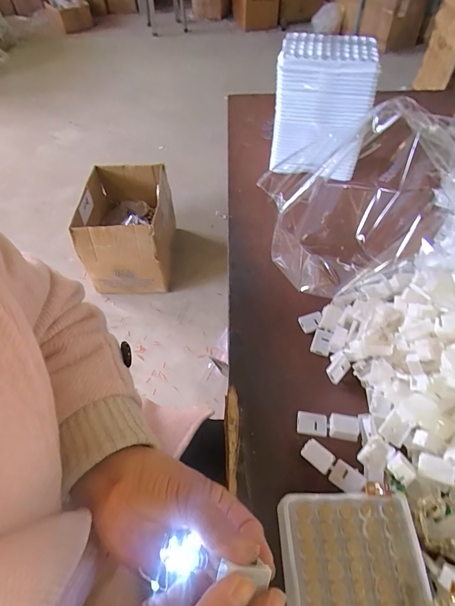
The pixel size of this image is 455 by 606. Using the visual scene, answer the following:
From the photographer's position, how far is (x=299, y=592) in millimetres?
244

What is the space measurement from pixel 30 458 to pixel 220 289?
1156 mm

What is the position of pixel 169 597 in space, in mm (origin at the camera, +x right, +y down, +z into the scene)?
(-30, 156, 189)

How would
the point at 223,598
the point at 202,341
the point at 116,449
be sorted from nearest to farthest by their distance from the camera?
the point at 223,598
the point at 116,449
the point at 202,341

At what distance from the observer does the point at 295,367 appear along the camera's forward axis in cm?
37.9

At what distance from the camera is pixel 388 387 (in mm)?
325

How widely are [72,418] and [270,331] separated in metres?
0.221

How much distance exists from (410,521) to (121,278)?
3.802 feet

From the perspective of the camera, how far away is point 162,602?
0.187 m

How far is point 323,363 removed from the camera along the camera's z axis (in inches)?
14.90

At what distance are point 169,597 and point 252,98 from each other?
2.749 feet

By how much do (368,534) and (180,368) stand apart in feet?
3.142

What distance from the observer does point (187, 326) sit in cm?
126.8

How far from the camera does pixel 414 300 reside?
34.0cm

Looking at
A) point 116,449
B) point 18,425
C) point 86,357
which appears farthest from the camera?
point 86,357

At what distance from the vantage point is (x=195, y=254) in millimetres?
1616

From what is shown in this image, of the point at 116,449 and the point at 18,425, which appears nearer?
the point at 18,425

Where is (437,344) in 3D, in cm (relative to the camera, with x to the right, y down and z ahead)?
(17.9, 3.6, 30.5)

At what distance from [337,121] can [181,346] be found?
0.880m

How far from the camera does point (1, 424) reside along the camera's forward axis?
0.193 m

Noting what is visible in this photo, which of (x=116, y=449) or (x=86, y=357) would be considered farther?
(x=86, y=357)

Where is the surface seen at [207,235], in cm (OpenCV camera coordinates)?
(-9.4, -31.6, 168.3)

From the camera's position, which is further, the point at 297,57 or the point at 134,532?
the point at 297,57
